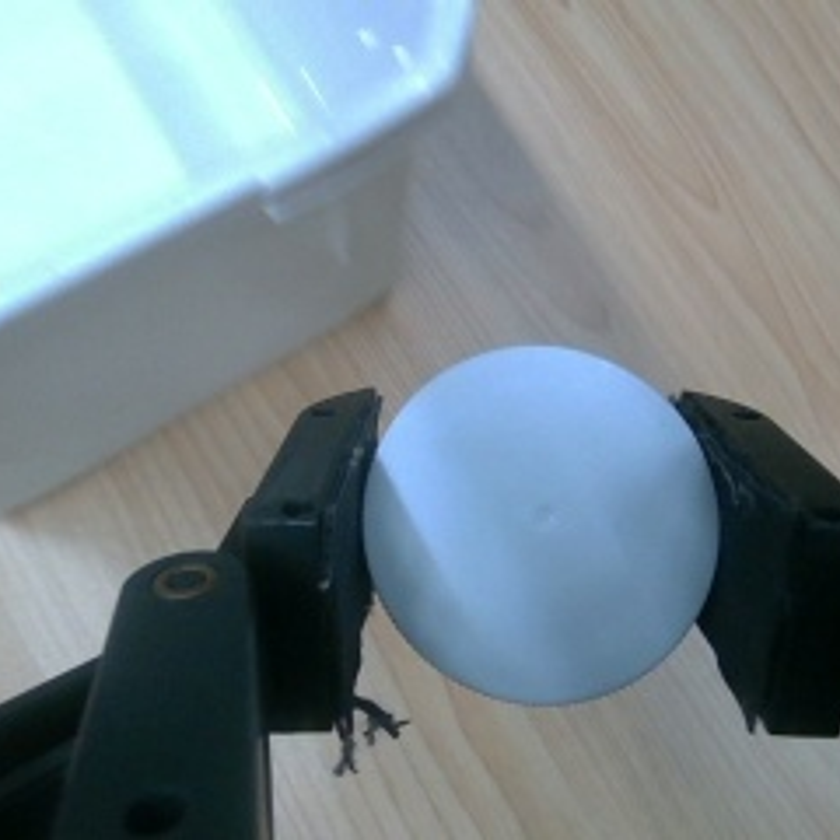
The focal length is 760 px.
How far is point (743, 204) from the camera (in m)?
0.283
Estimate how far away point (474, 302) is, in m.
0.264
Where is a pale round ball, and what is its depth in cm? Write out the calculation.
Pixel: (540, 523)
Opposite edges: (542, 348), (542, 705)
Apparent size = 705 - 348 = 357 px
Physical size ≈ 4.0 cm
Distance = focal length · physical size / apparent size = 760 · 4.0 / 357 = 8.5 cm
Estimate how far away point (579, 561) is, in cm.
8.3
